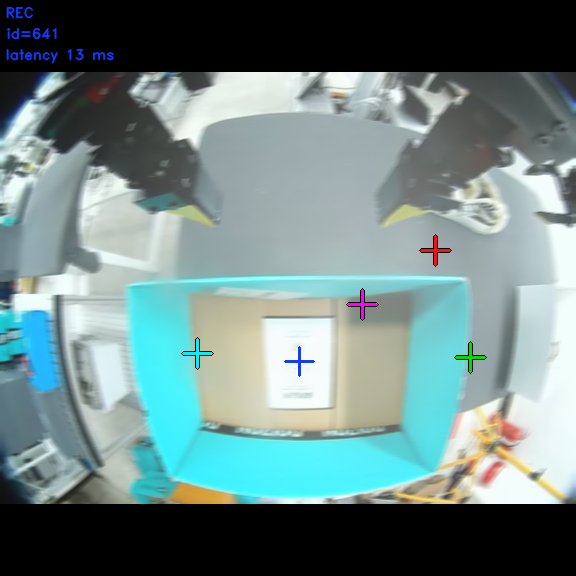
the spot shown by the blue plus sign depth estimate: 34 cm
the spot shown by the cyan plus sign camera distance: 35 cm
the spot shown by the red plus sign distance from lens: 34 cm
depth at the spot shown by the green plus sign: 32 cm
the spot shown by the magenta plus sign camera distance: 34 cm
